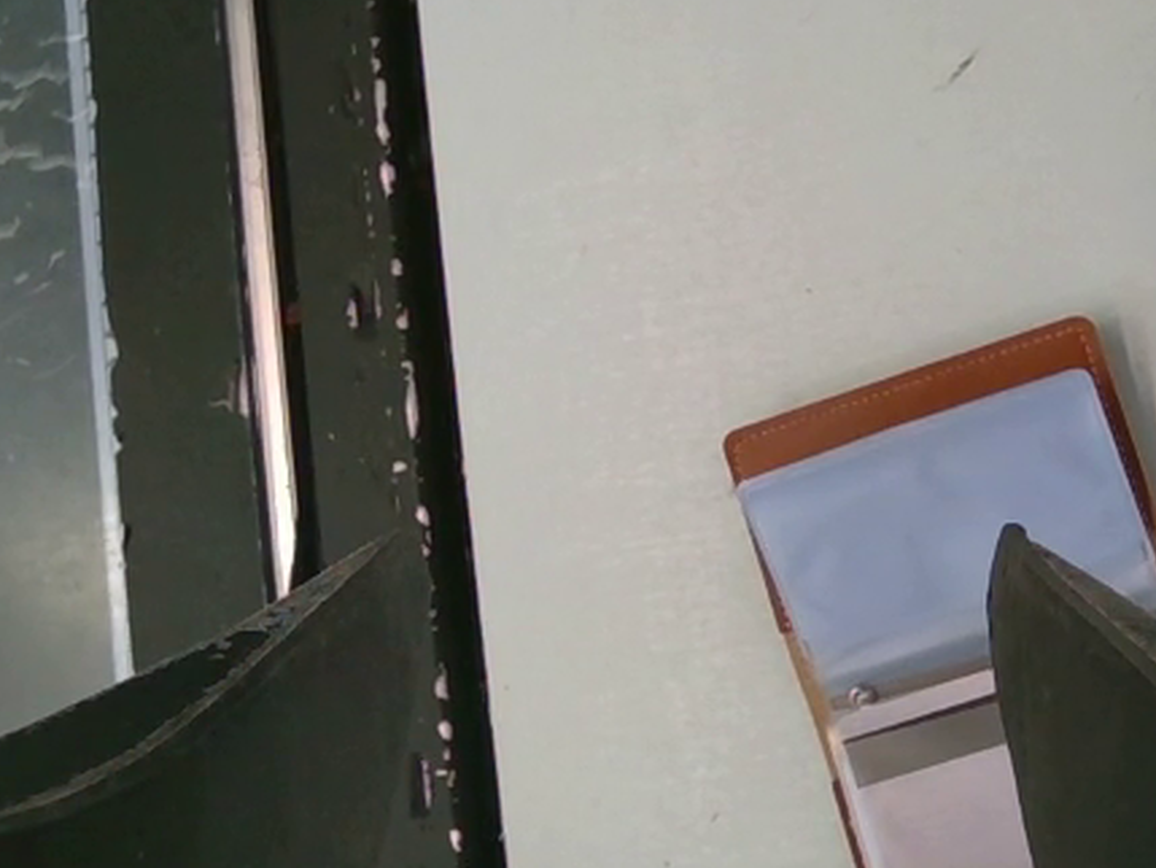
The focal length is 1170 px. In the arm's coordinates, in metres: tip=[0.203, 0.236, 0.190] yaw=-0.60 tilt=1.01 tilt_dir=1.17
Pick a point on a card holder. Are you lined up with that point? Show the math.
Card holder: at (917, 459)
Where the gripper would land if lowered straight down: (896, 547)
Offset right in the image ≈ 0.006 m
Offset up in the image ≈ 0.023 m
Image right, in the arm's axes = (cos(yaw), sin(yaw)) = (cos(-0.60), sin(-0.60)) = (0.825, -0.565)
Image up, in the arm's axes = (-sin(yaw), cos(yaw)) = (0.565, 0.825)
Move = offset right * image right + offset up * image up = 0.006 * (0.825, -0.565) + 0.023 * (0.565, 0.825) = (0.018, 0.016) m
Goal = tip + move = (0.203, 0.236) + (0.018, 0.016) = (0.221, 0.252) m
Distance to move = sqrt(0.018^2 + 0.016^2) = 0.024 m
Lined up (within 0.02 m)? 0.024 >= 0.02, so no
